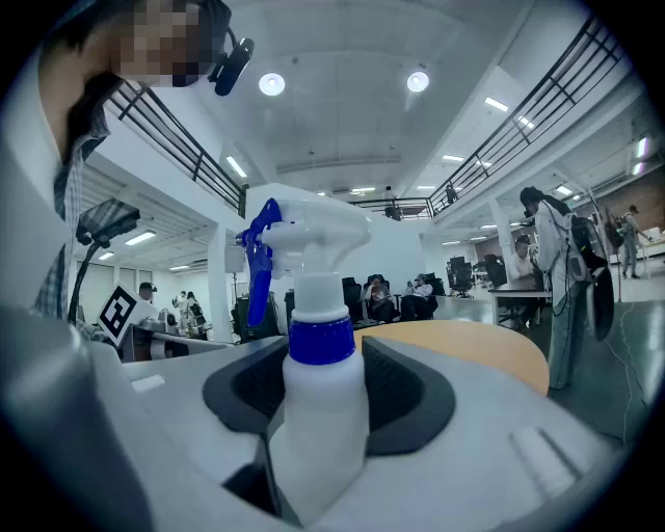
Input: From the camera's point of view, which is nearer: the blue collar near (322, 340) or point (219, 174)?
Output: The blue collar near (322, 340)
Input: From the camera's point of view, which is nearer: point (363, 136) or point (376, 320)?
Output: Point (376, 320)
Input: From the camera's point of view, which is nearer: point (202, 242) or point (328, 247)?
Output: Point (328, 247)
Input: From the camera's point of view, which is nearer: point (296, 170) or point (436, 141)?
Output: Point (436, 141)
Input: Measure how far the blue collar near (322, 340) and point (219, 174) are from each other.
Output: 11.4 ft
